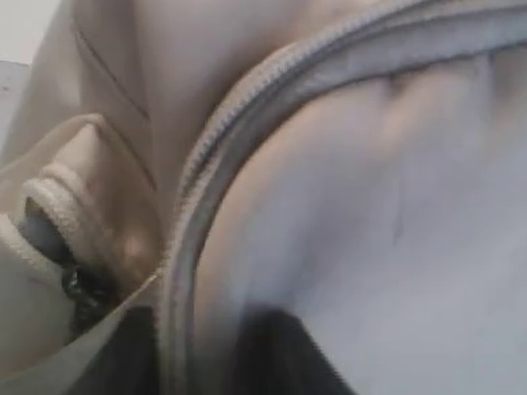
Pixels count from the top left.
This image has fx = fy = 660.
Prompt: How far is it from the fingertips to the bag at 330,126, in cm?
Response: about 4.7 cm

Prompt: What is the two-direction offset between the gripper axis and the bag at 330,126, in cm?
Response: 2.0 cm right / 4.1 cm up

